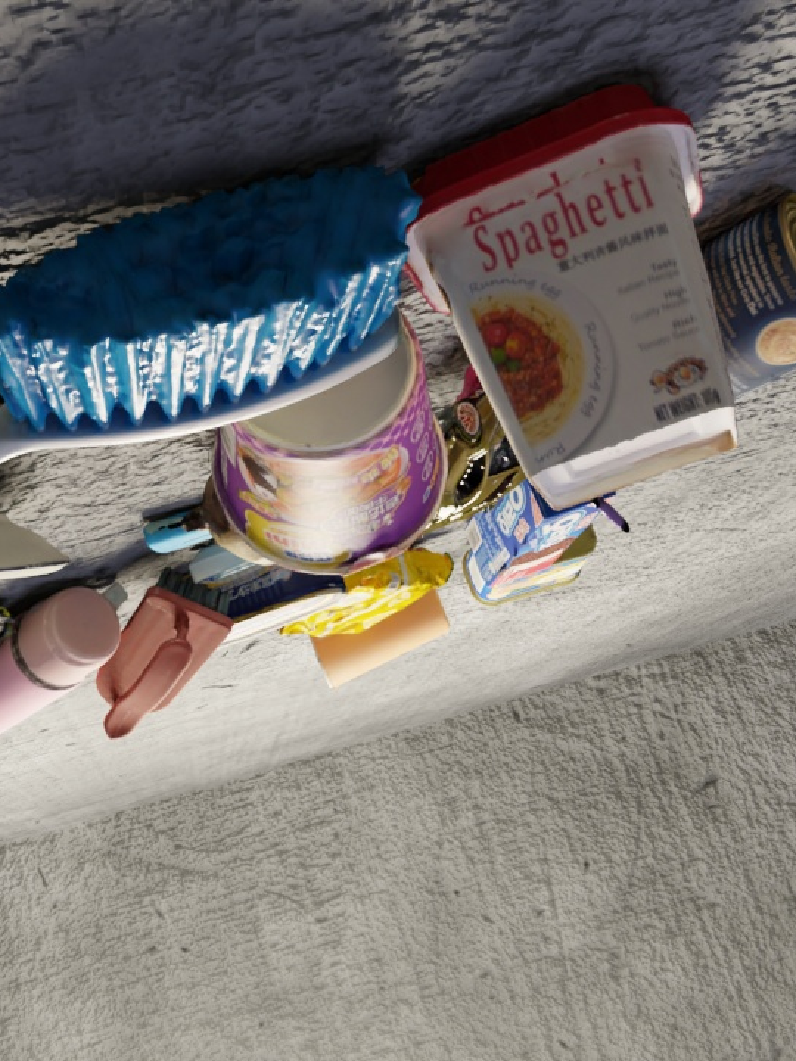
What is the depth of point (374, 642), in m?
1.196
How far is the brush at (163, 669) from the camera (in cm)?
95.1
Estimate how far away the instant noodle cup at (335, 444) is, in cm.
58.6
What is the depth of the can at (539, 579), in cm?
114.3
